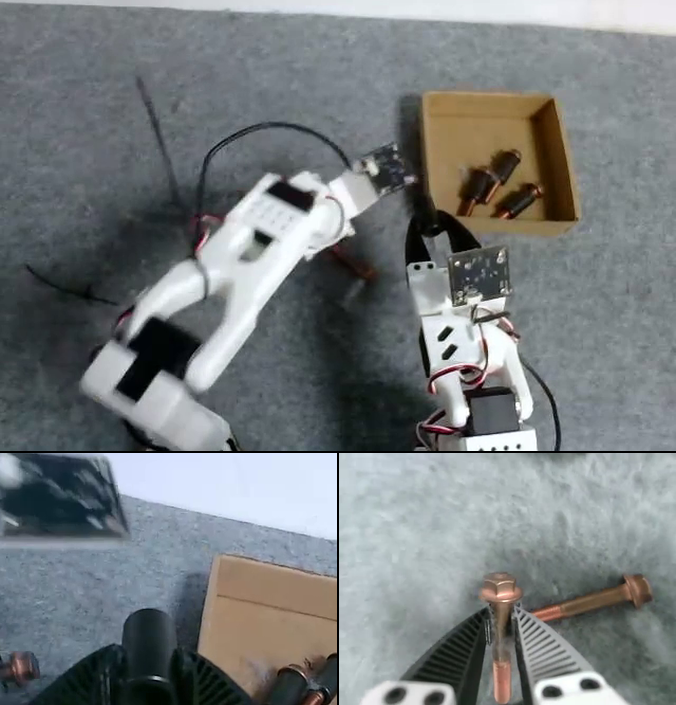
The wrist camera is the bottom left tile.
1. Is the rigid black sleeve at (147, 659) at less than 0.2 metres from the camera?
Yes.
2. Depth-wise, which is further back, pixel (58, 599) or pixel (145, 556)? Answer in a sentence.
I think pixel (145, 556).
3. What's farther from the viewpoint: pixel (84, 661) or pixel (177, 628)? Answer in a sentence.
Pixel (177, 628) is the farther one.
